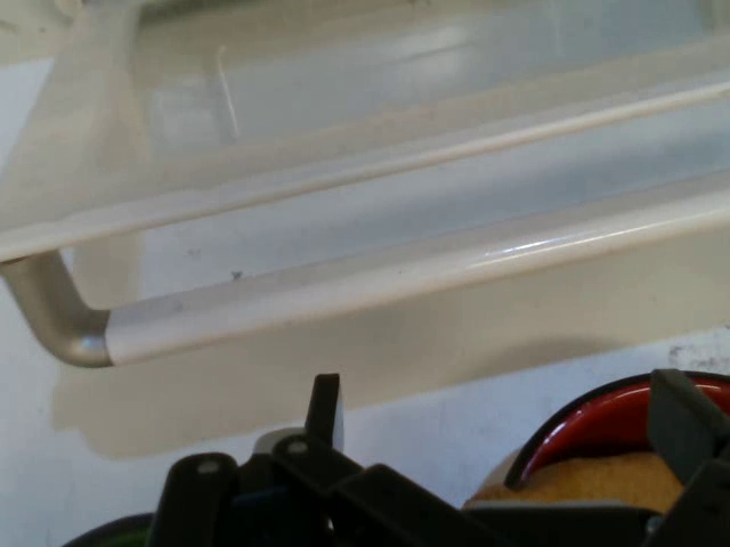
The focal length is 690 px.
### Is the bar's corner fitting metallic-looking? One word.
Yes

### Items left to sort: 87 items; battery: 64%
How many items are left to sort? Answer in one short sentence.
There are 87 items left to sort.

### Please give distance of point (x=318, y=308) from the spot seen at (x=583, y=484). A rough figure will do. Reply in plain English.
Close to 12 cm.

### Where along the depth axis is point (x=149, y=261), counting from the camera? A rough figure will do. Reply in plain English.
40 cm.

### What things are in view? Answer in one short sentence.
A black gripper, a white rack with a bar, a red bowl-like object holding something brown, and part of a green object with a dark rim are in view.

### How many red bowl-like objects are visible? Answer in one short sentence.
There is one red bowl-like object.

